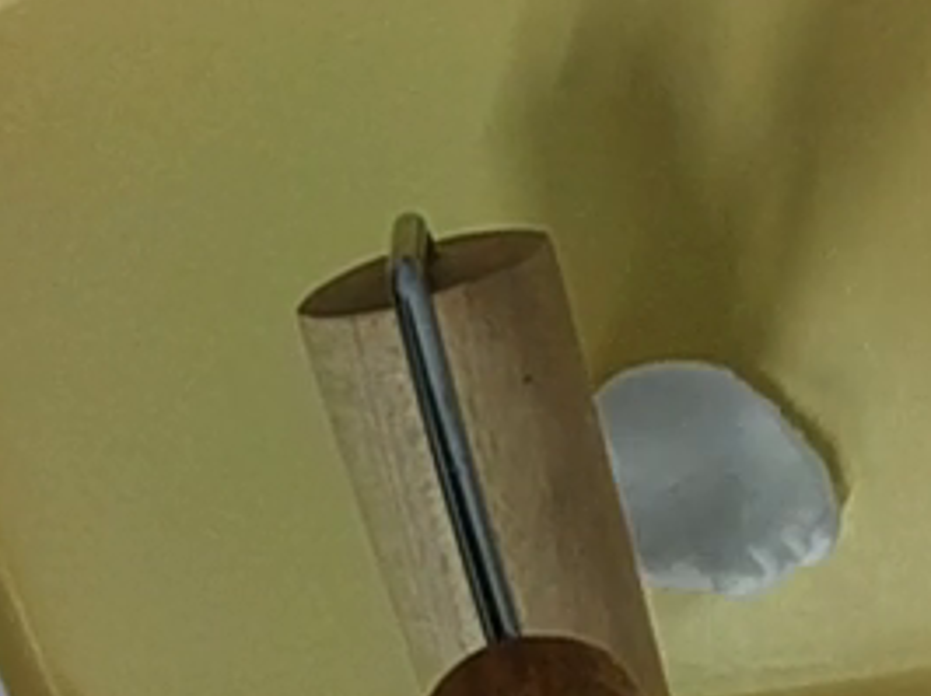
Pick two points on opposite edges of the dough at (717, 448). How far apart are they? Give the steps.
Actual size ≈ 5.0 cm
Edges: (694, 361), (755, 588)
Size in the image = √((755 - 694)² + (588 - 361)²) = 235 px
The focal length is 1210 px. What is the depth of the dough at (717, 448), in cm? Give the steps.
Distance from the camera = focal length × actual size / size in the image = 1210 × 5.0 / 235 = 25.7 cm
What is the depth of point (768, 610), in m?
0.259
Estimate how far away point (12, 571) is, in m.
0.321
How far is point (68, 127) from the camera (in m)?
0.278
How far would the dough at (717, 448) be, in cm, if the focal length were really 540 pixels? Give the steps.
Distance from the camera = focal length × actual size / size in the image = 540 × 5.0 / 235 = 11.5 cm
